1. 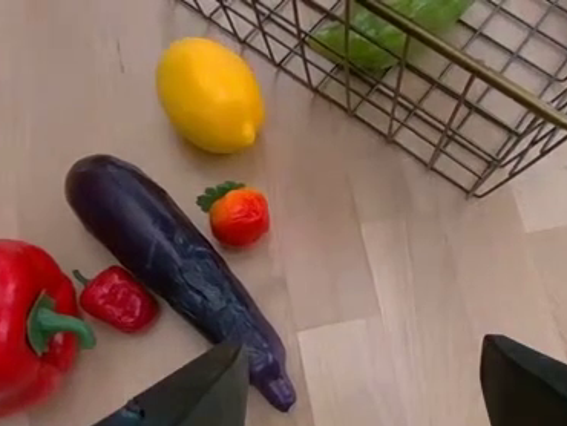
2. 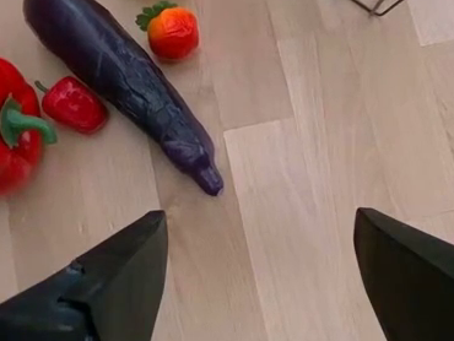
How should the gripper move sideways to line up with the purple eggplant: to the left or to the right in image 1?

left

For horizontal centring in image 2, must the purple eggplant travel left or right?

right

